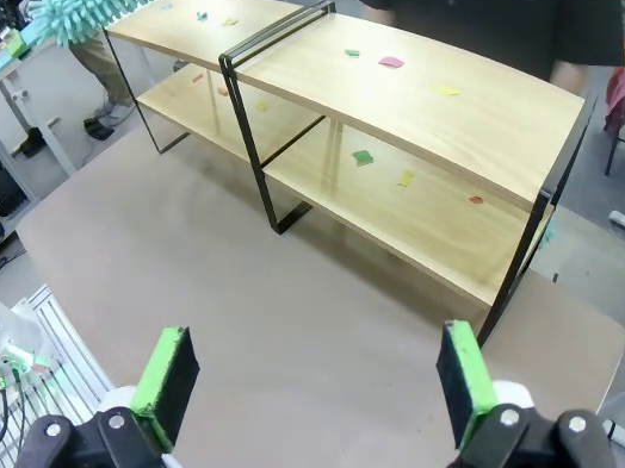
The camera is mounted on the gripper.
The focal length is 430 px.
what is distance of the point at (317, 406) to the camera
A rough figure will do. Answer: around 582 mm
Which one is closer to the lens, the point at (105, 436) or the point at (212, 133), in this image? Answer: the point at (105, 436)
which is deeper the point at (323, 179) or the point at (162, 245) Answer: the point at (162, 245)
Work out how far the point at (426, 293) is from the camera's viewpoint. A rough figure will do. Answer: around 669 mm
